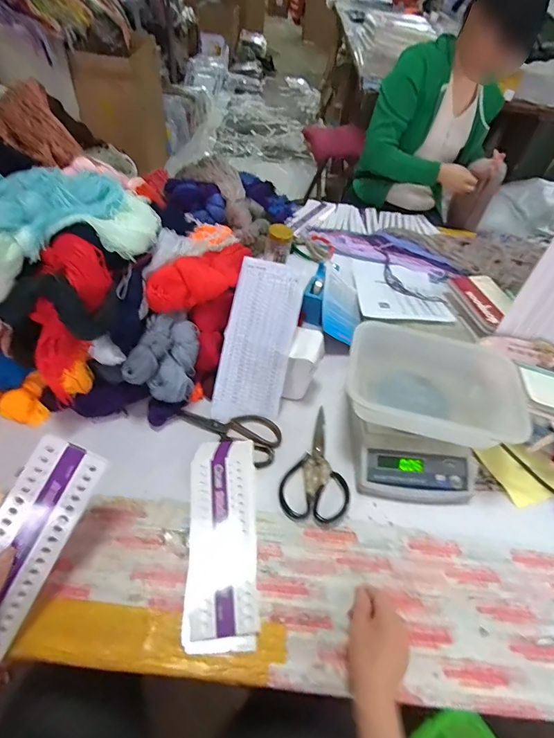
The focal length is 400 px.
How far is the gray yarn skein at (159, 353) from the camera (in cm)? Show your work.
Endpoints: (172, 312), (172, 404)
Actual span ~ 15.5 cm
Span in pixels = 404 - 312 = 92 px
Distance = focal length * actual span / span in pixels = 400 * 15.5 / 92 = 67.4 cm
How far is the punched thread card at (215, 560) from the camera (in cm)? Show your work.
Endpoints: (221, 441), (219, 654)
Actual span ~ 30.7 cm
Span in pixels = sqrt((221 - 219)**2 + (654 - 441)**2) = 213 px
Distance = focal length * actual span / span in pixels = 400 * 30.7 / 213 = 57.7 cm
